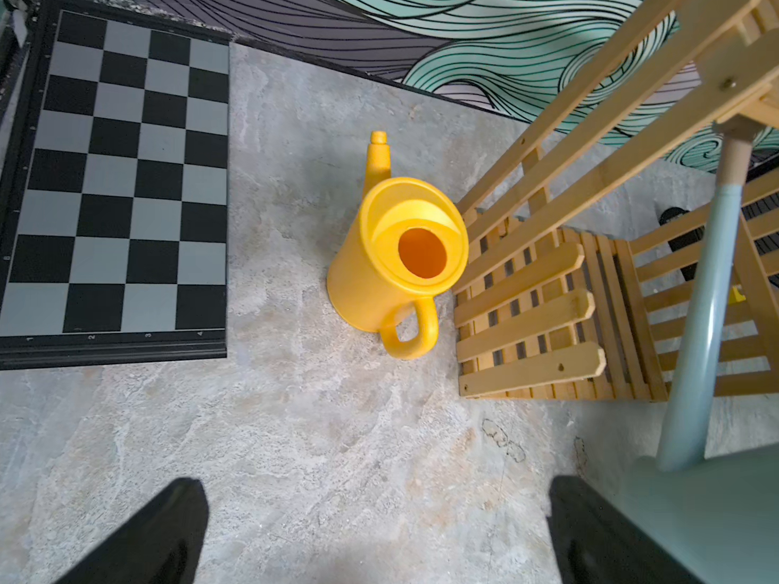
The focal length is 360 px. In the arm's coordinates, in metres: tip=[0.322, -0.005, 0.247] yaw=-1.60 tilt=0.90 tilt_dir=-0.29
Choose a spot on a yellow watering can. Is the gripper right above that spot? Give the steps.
Yellow watering can: pixel (377, 264)
Where the gripper would land: (291, 462)
Error right in the image ~ 0.039 m
Error up in the image ~ 0.126 m
Image right, in the arm's axes = (cos(yaw), sin(yaw)) = (cos(-1.60), sin(-1.60)) = (-0.029, -1.000)
Image up, in the arm's axes = (-sin(yaw), cos(yaw)) = (1.000, -0.029)
Move = error right * image right + error up * image up = 0.039 * (-0.029, -1.000) + 0.126 * (1.000, -0.029) = (0.125, -0.043) m
New position = tip + move = (0.322, -0.005) + (0.125, -0.043) = (0.447, -0.048) m
Length of the move = sqrt(0.125**2 + (-0.043)**2) = 0.132 m
Lined up (within 0.02 m)? 0.132 >= 0.02, so no
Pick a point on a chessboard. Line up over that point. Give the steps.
Chessboard: pixel (104, 273)
Where the gripper would land: (291, 462)
Error right in the image ~ -0.155 m
Error up in the image ~ 0.127 m
Image right, in the arm's axes = (cos(yaw), sin(yaw)) = (cos(-1.60), sin(-1.60)) = (-0.029, -1.000)
Image up, in the arm's axes = (-sin(yaw), cos(yaw)) = (1.000, -0.029)
Move = error right * image right + error up * image up = -0.155 * (-0.029, -1.000) + 0.127 * (1.000, -0.029) = (0.131, 0.151) m
New position = tip + move = (0.322, -0.005) + (0.131, 0.151) = (0.453, 0.146) m
Length of the move = sqrt(0.131**2 + 0.151**2) = 0.200 m
Lined up before moving (within 0.02 m)? 0.200 >= 0.02, so no
